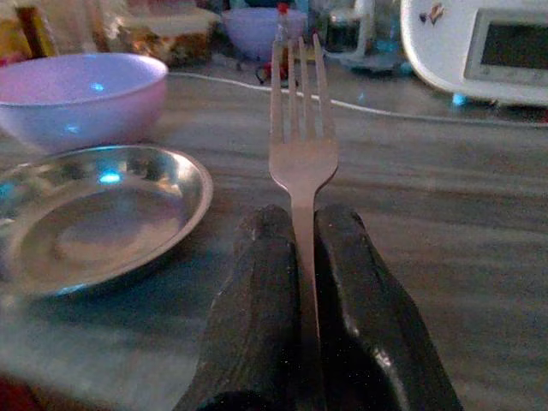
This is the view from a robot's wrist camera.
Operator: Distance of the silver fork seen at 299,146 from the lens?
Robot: 119 mm.
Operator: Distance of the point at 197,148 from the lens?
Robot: 326 mm.
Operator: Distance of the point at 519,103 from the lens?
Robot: 388 mm.
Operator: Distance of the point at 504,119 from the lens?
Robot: 385 mm.
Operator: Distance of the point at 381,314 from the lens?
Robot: 59 mm.
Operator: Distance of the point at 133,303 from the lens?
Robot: 181 mm.
